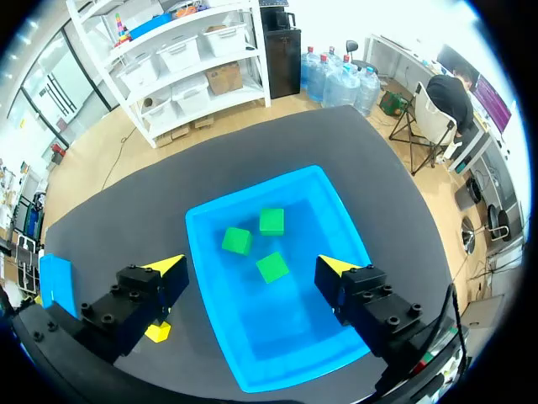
[request] gripper aperture needed for the green cubes? Measure in inches. Return JSON.
[reply] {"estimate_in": 1.2}
[request] What depth does the camera see the green cubes at? Measure in inches. Return JSON.
[reply] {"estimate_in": 7.5}
